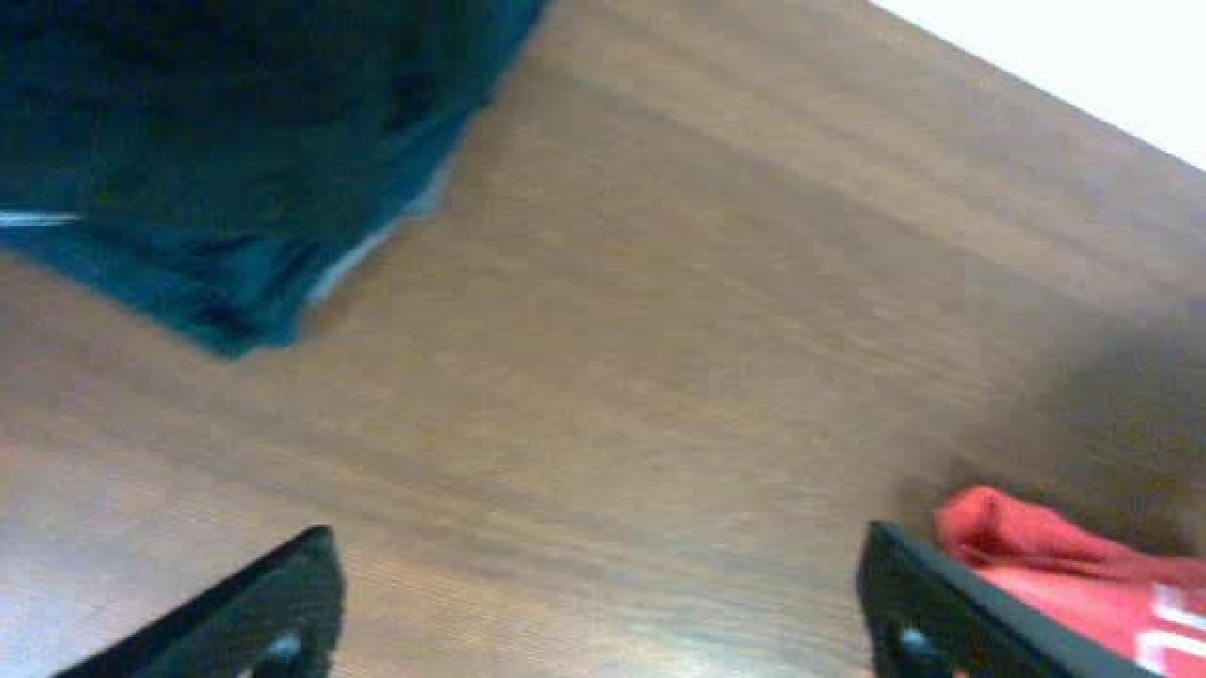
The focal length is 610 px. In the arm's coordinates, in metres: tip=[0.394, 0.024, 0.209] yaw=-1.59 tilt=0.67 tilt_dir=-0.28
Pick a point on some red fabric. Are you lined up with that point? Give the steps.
Red fabric: at (1120, 594)
Spot straight below the gripper: (512, 488)
Gap right in the image: about 0.339 m
Gap up in the image: about -0.058 m
Image right, in the arm's axes = (cos(yaw), sin(yaw)) = (cos(-1.59), sin(-1.59)) = (-0.019, -1.000)
Image up, in the arm's axes = (-sin(yaw), cos(yaw)) = (1.000, -0.019)
Move = gap right * image right + gap up * image up = 0.339 * (-0.019, -1.000) + (-0.058) * (1.000, -0.019) = (-0.064, -0.338) m
New position = tip + move = (0.394, 0.024) + (-0.064, -0.338) = (0.330, -0.314) m
Length of the move = sqrt((-0.064)^2 + (-0.338)^2) = 0.344 m
Lined up (within 0.02 m)? 0.344 >= 0.02, so no
